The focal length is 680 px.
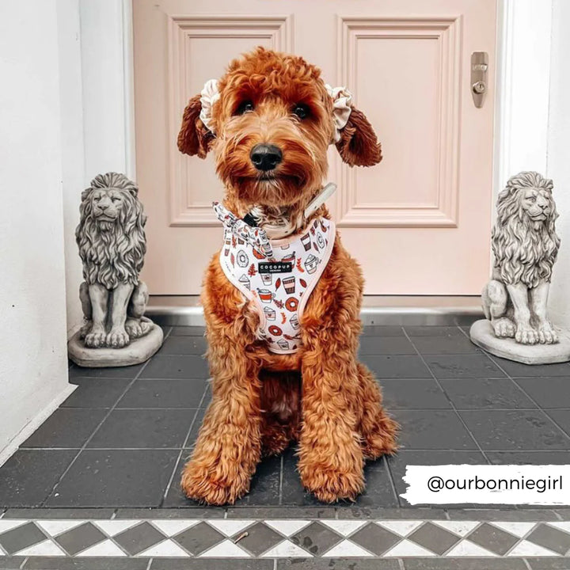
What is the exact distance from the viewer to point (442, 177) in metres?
3.17

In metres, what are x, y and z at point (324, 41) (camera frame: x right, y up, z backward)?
(0.18, 1.10, -3.07)

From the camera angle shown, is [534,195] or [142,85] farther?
[142,85]

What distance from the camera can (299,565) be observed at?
1331 millimetres

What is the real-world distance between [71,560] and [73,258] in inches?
67.4

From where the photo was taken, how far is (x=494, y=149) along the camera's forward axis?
10.2ft

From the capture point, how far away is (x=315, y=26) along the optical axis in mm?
3061

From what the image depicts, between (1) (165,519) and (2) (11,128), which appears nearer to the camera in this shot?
(1) (165,519)

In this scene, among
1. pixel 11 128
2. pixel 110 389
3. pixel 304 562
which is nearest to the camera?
pixel 304 562

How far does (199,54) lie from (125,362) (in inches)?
56.9

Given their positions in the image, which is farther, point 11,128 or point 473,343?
point 473,343

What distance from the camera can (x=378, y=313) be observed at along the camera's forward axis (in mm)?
3234

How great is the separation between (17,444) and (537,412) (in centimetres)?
155

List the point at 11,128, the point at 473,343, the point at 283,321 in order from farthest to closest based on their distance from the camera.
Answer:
the point at 473,343 > the point at 11,128 > the point at 283,321

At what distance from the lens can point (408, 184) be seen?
3.19 m

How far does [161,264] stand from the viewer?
10.6ft

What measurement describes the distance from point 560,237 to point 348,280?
1.67m

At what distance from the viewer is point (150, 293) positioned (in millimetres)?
3230

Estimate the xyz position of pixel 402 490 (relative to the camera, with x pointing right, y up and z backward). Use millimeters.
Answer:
(281, -491, -1626)

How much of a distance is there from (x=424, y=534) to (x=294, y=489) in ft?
1.12

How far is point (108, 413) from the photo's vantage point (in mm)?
2156

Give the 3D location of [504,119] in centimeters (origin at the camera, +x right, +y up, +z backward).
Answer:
(97, 73, -300)

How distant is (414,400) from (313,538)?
35.9 inches
